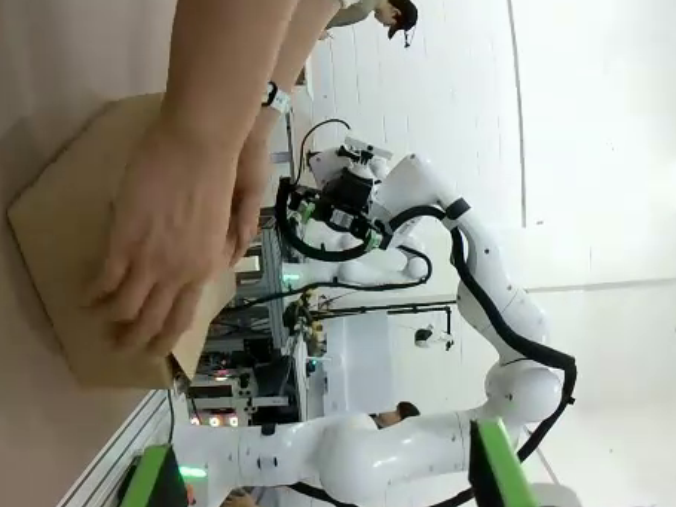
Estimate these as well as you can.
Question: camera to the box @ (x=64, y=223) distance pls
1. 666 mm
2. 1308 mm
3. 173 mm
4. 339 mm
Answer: 4

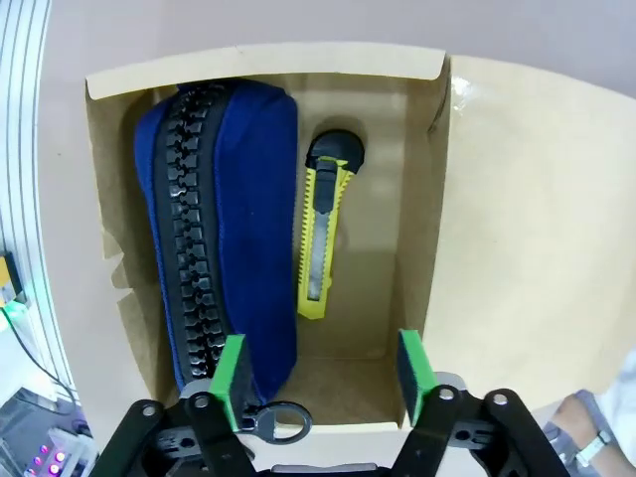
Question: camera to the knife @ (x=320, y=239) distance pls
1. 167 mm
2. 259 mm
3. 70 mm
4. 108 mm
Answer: 2

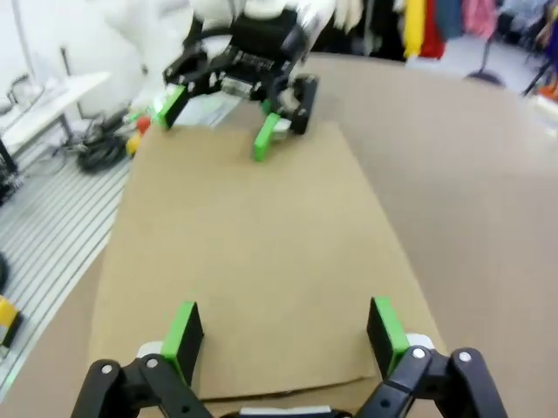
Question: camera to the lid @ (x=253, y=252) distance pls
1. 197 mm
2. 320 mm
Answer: 1

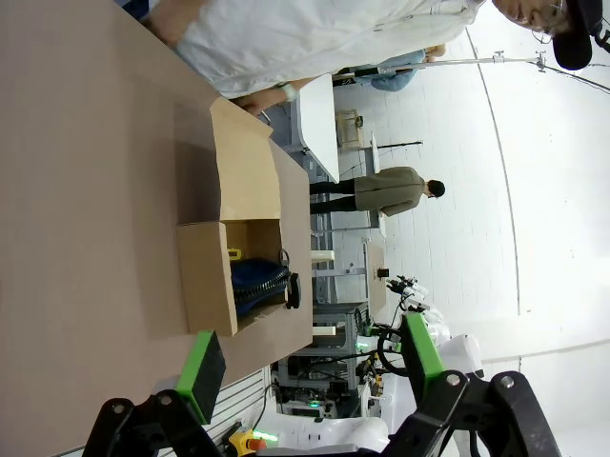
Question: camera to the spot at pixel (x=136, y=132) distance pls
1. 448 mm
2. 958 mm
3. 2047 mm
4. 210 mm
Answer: 1

